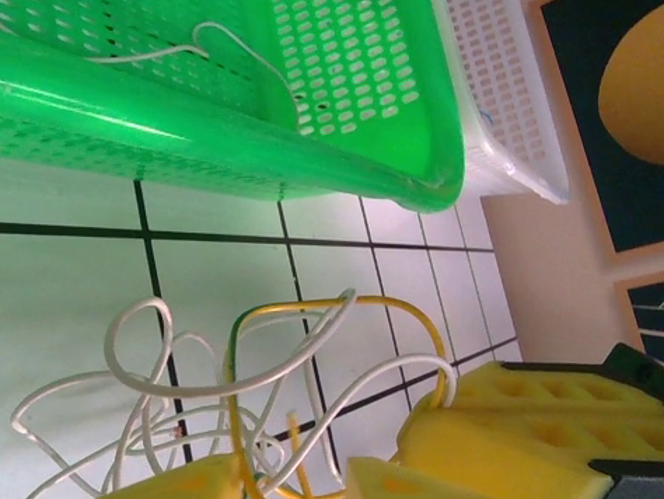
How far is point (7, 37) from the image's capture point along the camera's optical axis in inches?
3.56

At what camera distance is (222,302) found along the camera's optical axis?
255 millimetres

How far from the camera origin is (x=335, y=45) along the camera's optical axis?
322 mm

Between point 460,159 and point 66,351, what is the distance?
0.203 m

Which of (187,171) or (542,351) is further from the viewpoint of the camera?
(542,351)

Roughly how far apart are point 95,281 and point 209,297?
0.059 meters

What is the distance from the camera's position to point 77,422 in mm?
179

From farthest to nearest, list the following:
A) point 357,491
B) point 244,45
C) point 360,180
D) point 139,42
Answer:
point 244,45 → point 139,42 → point 360,180 → point 357,491

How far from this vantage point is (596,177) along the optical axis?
0.661 m

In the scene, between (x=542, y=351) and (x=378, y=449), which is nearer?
(x=378, y=449)

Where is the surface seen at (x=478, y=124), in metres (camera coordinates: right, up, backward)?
(0.077, 0.066, -0.305)

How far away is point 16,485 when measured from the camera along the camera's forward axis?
0.157 meters

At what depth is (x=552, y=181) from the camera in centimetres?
50.1

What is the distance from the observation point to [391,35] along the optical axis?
310 millimetres

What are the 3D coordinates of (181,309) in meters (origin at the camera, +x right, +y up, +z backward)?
(-0.065, -0.026, -0.233)

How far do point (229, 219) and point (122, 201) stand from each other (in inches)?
2.49

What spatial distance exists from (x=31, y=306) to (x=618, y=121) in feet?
2.144

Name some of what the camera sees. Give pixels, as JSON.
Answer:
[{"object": "cables", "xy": [203, 390]}]
